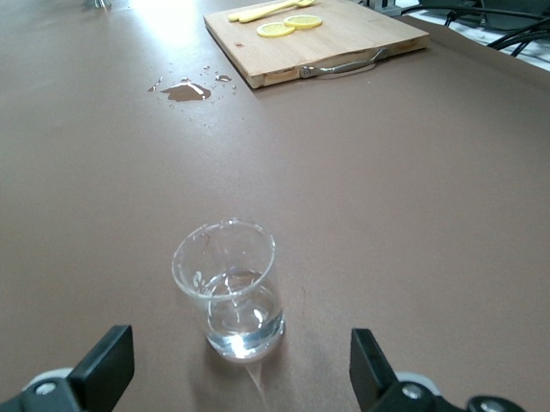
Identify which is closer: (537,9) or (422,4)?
(537,9)

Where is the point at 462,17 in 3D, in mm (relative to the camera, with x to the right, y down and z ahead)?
(273, -275, 537)

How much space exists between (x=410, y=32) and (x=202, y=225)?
15.40 inches

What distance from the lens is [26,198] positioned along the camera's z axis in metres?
0.328

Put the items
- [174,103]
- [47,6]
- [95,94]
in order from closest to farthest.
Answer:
[174,103]
[95,94]
[47,6]

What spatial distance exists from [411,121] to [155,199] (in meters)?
0.243

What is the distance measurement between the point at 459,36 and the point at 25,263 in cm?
55.4

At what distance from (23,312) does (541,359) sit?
29.1 cm

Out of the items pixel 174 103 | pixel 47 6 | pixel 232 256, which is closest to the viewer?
pixel 232 256

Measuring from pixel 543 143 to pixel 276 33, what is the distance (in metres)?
0.372

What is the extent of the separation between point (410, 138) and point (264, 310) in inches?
8.44

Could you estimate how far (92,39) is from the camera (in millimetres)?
699

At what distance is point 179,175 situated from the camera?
326 mm

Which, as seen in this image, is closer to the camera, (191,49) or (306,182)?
(306,182)

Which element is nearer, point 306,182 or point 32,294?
point 32,294

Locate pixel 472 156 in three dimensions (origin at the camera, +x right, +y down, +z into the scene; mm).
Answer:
(159, -40, 300)

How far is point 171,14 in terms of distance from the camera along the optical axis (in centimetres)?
76.9

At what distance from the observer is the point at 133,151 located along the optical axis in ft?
1.205

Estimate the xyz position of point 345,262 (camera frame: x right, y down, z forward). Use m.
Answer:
(0.044, 0.035, 0.234)

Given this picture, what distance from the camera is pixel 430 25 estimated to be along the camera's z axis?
538mm

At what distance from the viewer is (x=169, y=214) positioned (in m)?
0.288

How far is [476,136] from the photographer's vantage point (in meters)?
0.319

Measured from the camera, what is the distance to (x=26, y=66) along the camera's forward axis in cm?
62.3
